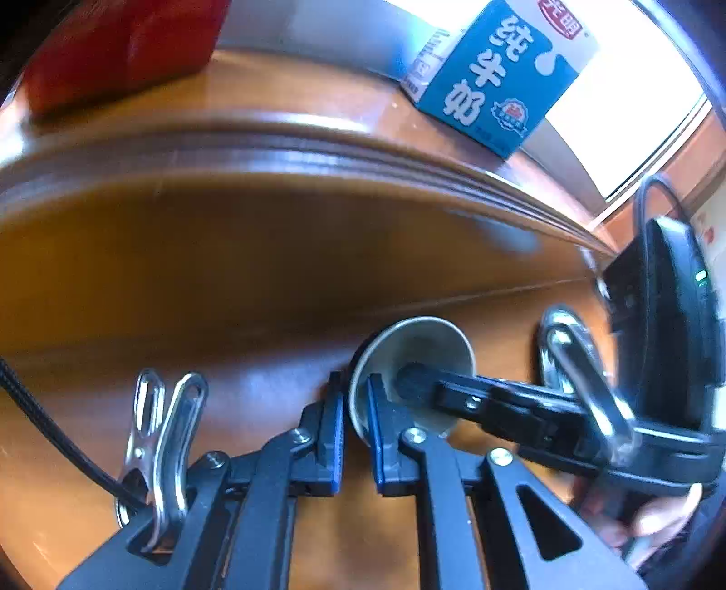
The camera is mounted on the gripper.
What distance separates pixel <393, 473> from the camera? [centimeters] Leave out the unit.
6.9
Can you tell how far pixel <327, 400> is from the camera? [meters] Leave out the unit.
0.100
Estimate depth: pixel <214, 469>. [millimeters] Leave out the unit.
62
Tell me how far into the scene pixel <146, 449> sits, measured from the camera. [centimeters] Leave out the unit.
5.8
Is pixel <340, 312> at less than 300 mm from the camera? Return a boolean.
true
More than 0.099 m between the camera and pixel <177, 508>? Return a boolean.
false
